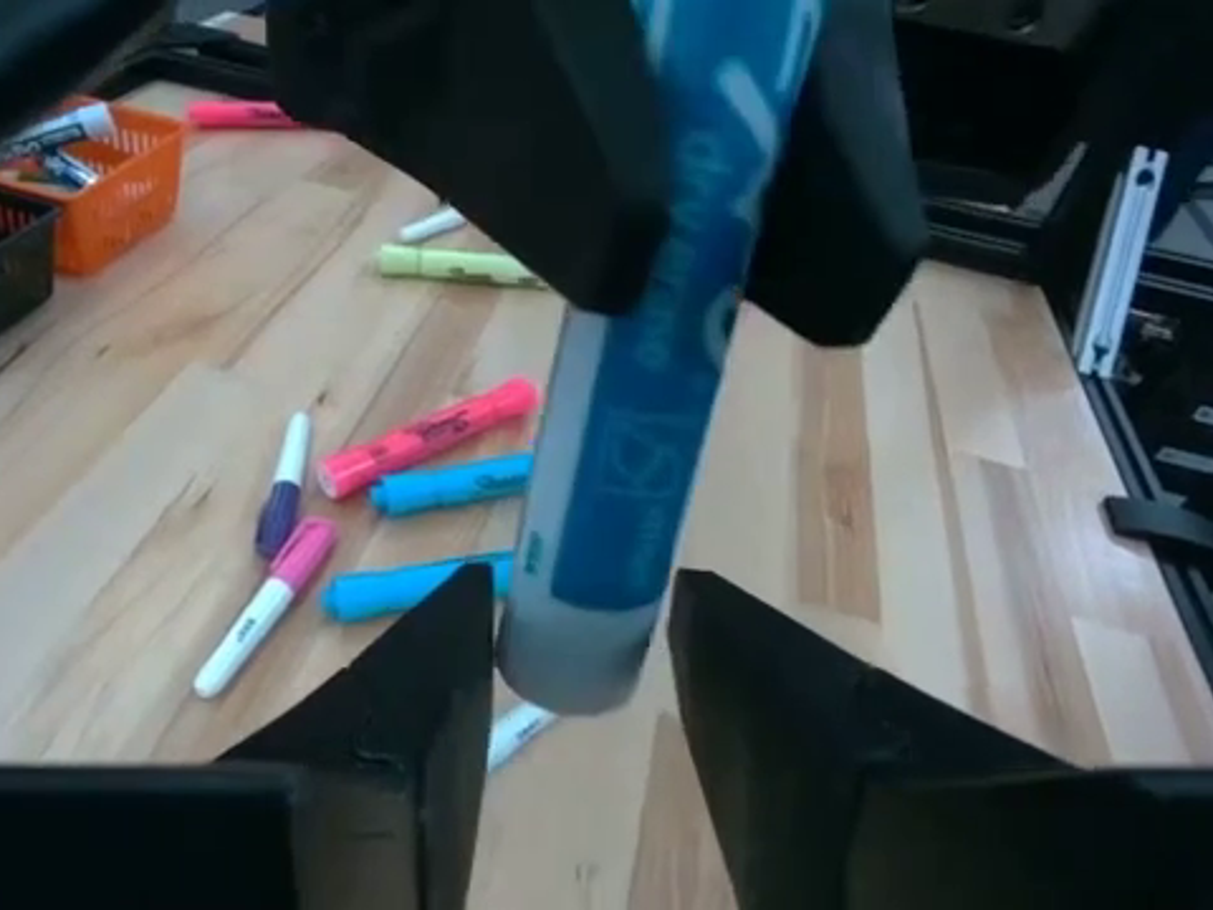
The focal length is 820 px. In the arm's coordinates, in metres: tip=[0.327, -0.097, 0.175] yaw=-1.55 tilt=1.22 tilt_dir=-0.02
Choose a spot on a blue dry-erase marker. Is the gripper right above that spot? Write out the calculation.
Blue dry-erase marker: pixel (635, 382)
Spot straight below the gripper: (589, 604)
Error right in the image ≈ -0.002 m
Error up in the image ≈ -0.005 m, after correcting for the viewing angle (in raw pixels, the point is above the landing spot)
Image right, in the arm's axes = (cos(yaw), sin(yaw)) = (cos(-1.55), sin(-1.55)) = (0.021, -1.000)
Image up, in the arm's axes = (-sin(yaw), cos(yaw)) = (1.000, 0.021)
Move = error right * image right + error up * image up = -0.002 * (0.021, -1.000) + (-0.005) * (1.000, 0.021) = (-0.005, 0.002) m
Target = tip + move = (0.327, -0.097) + (-0.005, 0.002) = (0.322, -0.095) m
Length of the move = sqrt((-0.005)^2 + 0.002^2) = 0.005 m
Lined up (within 0.02 m)? 0.005 < 0.02, so yes
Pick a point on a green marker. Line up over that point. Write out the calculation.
Green marker: pixel (403, 261)
Spot straight below the gripper: (589, 604)
Error right in the image ≈ -0.065 m
Error up in the image ≈ 0.389 m
Image right, in the arm's axes = (cos(yaw), sin(yaw)) = (cos(-1.55), sin(-1.55)) = (0.021, -1.000)
Image up, in the arm's axes = (-sin(yaw), cos(yaw)) = (1.000, 0.021)
Move = error right * image right + error up * image up = -0.065 * (0.021, -1.000) + 0.389 * (1.000, 0.021) = (0.388, 0.073) m
Target = tip + move = (0.327, -0.097) + (0.388, 0.073) = (0.715, -0.024) m
Length of the move = sqrt(0.388^2 + 0.073^2) = 0.395 m
Lined up before moving (within 0.02 m)? 0.395 >= 0.02, so no
